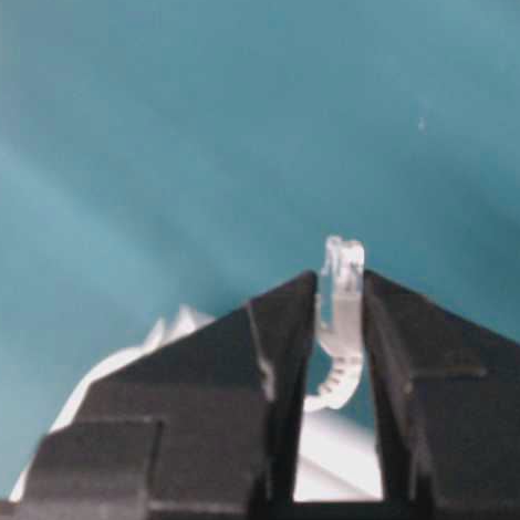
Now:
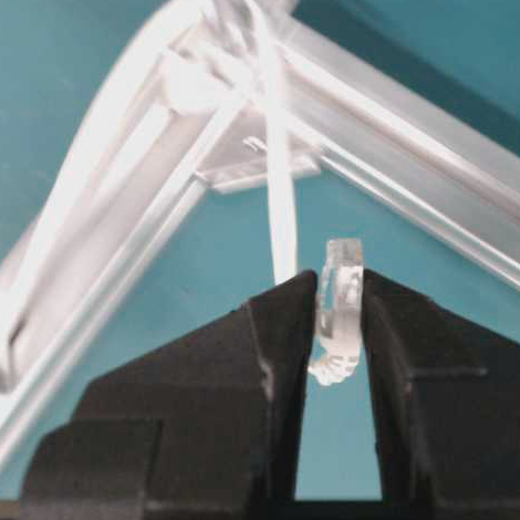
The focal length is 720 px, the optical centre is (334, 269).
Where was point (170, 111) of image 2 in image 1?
hidden
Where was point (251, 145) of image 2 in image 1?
hidden
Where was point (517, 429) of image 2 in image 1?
on the gripper
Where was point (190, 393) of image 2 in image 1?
on the gripper
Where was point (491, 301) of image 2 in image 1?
out of view
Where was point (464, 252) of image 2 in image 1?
out of view
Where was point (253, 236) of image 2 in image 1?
out of view
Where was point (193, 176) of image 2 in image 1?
out of view
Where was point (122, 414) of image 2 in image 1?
on the gripper
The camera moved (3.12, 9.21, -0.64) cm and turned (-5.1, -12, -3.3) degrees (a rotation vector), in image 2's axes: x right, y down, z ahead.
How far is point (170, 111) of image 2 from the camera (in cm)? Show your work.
In image 1: hidden, so can't triangulate
Depth by eye ≈ 23.1 cm
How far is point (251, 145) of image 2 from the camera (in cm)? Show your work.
In image 1: hidden, so can't triangulate
Depth by eye ≈ 23.4 cm
